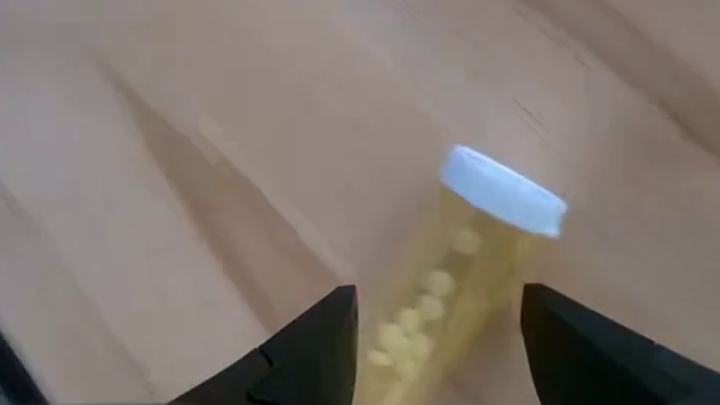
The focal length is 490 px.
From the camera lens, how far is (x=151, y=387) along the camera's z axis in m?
0.17

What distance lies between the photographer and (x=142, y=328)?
175mm

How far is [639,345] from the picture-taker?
0.07m

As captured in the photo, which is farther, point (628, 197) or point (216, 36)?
point (216, 36)

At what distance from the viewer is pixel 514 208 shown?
10.6 cm

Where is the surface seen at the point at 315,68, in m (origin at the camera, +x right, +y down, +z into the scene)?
(-0.012, -0.037, 0.138)

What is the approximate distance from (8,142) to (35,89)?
27 mm

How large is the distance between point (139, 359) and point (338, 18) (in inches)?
5.28

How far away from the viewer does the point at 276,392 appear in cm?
6.2

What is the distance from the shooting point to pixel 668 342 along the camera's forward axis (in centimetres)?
10.0

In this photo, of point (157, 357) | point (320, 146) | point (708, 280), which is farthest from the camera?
point (157, 357)

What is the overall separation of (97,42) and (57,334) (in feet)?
0.37

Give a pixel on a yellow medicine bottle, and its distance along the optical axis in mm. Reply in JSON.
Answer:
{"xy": [454, 283], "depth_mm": 117}

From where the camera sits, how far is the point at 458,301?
0.12 m

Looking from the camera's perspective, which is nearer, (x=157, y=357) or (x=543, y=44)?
(x=543, y=44)

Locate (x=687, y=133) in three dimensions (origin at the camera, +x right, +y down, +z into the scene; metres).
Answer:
(0.068, -0.015, 0.097)

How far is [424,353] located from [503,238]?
3.6 cm

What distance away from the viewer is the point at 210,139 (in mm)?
156
